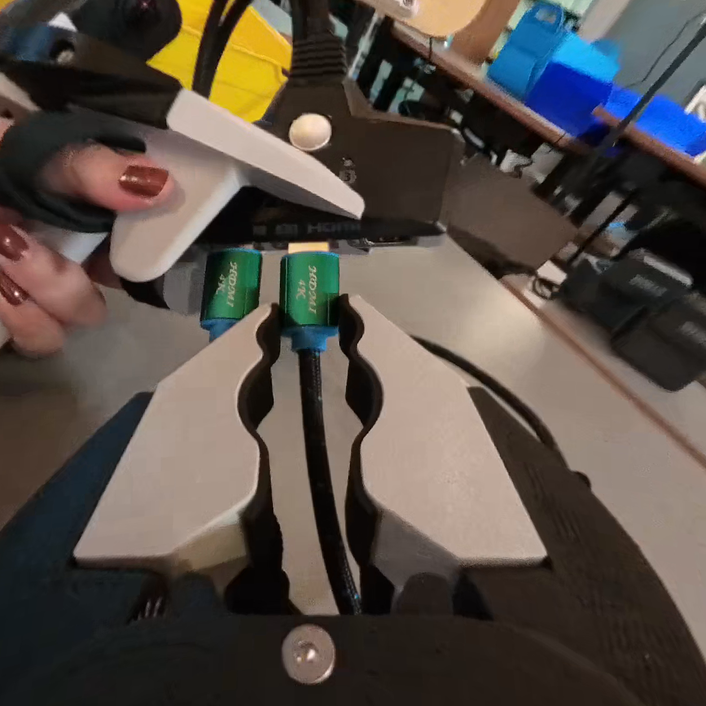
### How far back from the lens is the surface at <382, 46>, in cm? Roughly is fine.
197 cm.

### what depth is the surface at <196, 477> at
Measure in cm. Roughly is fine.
7 cm.

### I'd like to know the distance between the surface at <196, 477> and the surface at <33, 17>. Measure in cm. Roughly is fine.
21 cm.

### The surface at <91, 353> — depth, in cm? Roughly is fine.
20 cm.

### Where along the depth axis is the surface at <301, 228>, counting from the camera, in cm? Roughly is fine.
14 cm.

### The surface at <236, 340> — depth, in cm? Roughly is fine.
11 cm.

